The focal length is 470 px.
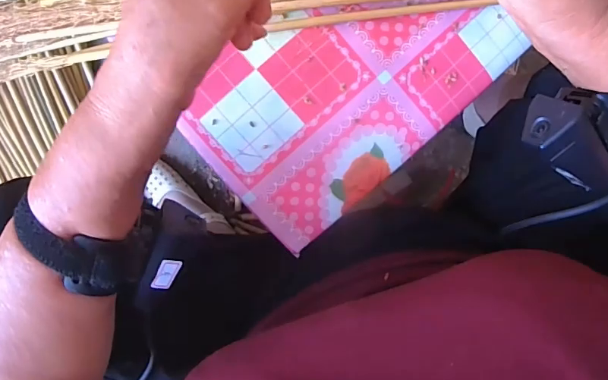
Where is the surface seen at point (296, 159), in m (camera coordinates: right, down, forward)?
(-0.006, -0.025, 0.381)

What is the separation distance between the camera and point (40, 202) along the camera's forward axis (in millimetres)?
210

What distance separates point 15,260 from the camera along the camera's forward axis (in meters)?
0.21

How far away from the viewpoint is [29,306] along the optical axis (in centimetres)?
21.8

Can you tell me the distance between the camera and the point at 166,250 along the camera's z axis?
0.27 m

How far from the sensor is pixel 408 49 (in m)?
0.36

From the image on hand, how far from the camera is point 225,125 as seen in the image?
0.37 m

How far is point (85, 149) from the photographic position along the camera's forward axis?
0.20 meters

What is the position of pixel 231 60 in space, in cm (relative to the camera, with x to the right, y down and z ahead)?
(-5.9, -10.1, 35.9)

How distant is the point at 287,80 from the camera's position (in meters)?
0.36

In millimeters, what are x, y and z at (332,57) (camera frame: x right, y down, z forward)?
(22, -106, 363)

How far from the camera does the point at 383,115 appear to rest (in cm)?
37.7

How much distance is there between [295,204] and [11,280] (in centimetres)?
23.5

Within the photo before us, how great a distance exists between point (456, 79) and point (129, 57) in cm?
28.0
